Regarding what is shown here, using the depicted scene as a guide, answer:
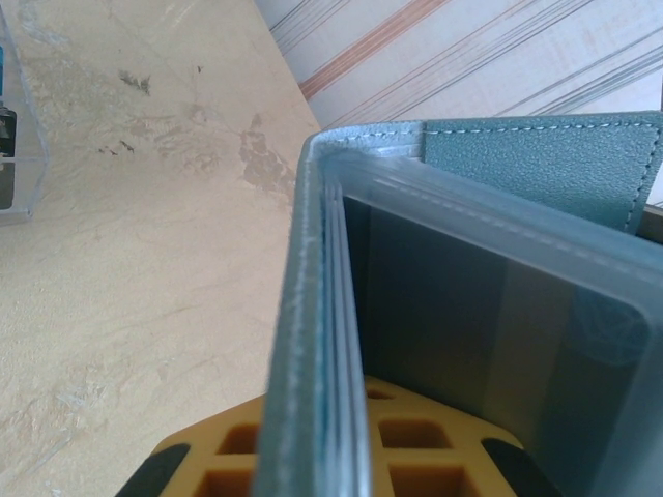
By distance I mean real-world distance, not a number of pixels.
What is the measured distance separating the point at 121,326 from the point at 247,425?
23.6cm

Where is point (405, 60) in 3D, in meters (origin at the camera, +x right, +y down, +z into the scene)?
(0.123, -0.290, 0.629)

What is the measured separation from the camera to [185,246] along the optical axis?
33.9 cm

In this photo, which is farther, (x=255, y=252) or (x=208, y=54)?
(x=208, y=54)

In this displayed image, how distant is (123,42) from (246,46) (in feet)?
0.703

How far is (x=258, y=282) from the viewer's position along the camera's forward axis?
395 millimetres

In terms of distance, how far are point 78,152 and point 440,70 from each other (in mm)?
520

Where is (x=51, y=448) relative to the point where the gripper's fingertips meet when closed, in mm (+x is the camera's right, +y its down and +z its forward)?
(-149, 75, 121)

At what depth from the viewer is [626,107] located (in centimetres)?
54.0

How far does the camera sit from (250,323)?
0.365m

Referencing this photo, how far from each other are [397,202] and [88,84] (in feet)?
1.076

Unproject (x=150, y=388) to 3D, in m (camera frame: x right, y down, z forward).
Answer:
(-0.119, 0.096, 0.270)

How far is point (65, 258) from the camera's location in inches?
10.08

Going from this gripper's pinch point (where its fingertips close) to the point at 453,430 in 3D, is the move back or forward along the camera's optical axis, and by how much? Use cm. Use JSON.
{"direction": "back", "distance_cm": 2.9}

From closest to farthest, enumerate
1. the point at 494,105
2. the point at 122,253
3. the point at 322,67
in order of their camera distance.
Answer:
the point at 122,253
the point at 494,105
the point at 322,67

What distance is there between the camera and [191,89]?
41.9 centimetres

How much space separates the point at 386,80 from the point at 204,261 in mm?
457

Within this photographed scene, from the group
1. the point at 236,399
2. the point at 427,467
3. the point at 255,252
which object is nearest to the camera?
the point at 427,467

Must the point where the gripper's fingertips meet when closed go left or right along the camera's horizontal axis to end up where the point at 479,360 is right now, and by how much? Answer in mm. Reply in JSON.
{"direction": "right", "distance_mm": 34}

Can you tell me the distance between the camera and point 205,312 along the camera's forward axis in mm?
330

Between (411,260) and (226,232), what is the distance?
1.023 ft

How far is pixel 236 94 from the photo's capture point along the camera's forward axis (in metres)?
0.484

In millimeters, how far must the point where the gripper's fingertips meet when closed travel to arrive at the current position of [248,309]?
286

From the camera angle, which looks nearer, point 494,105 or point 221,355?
point 221,355

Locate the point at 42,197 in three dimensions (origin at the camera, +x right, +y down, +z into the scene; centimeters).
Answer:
(-18.4, -3.2, 25.9)

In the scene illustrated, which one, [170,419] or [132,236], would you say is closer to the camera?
[170,419]

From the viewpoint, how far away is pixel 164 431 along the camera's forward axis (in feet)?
0.874
